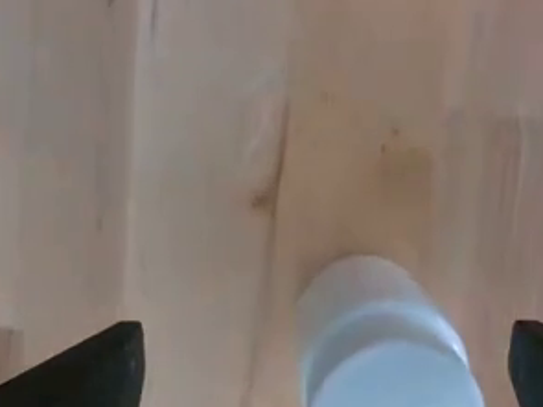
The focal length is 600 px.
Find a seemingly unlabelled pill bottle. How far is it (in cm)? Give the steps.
Pixel: (387, 378)
Edges: (300, 400), (468, 358)
Apparent size = √((468 - 300)² + (400 - 358)²) = 173 px
True size ≈ 3.5 cm
Distance = focal length · true size / apparent size = 600 · 3.5 / 173 = 12.1 cm
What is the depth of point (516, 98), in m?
0.174
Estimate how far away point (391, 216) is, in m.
0.181
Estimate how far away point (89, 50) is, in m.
0.171
